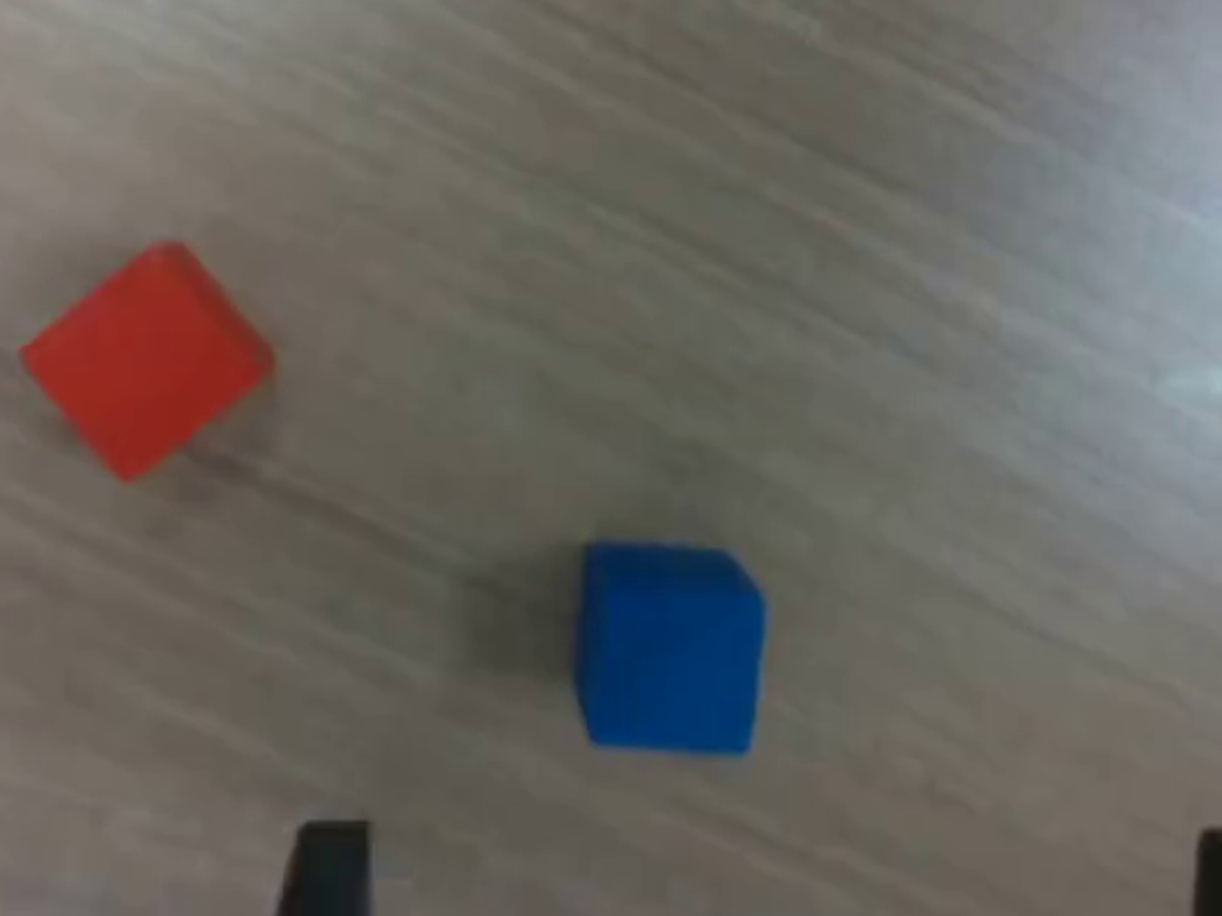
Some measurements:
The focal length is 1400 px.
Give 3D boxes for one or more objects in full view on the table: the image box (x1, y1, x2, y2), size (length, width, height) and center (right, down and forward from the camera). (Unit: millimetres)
blue cube: [575, 543, 766, 755], [26, 26, 29], [7, 28, 230] mm

